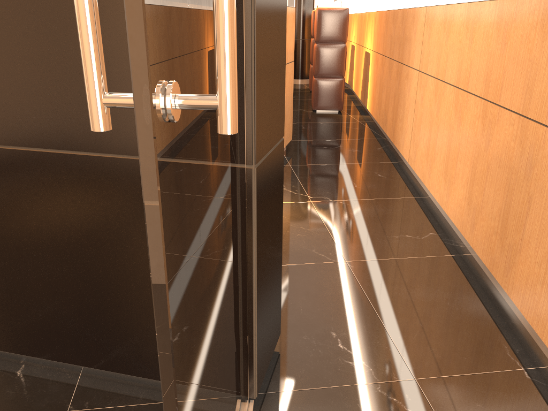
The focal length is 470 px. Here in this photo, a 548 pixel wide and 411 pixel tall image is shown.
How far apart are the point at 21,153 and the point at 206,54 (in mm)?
1108

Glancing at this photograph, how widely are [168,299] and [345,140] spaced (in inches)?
207

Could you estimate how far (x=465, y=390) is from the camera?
1851 mm

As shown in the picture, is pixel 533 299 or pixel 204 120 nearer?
pixel 204 120

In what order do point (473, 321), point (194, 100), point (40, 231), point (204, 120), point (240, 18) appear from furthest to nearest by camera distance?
1. point (473, 321)
2. point (40, 231)
3. point (240, 18)
4. point (204, 120)
5. point (194, 100)

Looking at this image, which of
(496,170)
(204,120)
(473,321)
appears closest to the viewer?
(204,120)

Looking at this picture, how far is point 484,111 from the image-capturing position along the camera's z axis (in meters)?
2.65

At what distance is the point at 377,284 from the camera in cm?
259

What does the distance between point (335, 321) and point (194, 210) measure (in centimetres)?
171

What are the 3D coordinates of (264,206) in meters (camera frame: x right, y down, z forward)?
(-0.03, 0.00, 1.56)

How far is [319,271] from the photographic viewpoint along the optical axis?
2.72 meters

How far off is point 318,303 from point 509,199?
3.49ft

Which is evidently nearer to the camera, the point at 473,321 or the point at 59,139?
the point at 59,139

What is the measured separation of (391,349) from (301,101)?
21.9 ft

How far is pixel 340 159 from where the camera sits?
4.87 metres

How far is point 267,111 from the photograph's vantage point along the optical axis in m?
1.48

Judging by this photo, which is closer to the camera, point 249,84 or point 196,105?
point 196,105

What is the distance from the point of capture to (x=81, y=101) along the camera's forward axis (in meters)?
1.46

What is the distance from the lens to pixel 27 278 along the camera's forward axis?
178cm

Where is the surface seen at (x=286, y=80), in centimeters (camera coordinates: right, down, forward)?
(12, -123, 467)

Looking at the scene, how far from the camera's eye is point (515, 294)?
2.23 metres

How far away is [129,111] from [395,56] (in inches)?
170

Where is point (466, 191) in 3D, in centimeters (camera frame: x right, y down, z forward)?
(117, -8, 290)
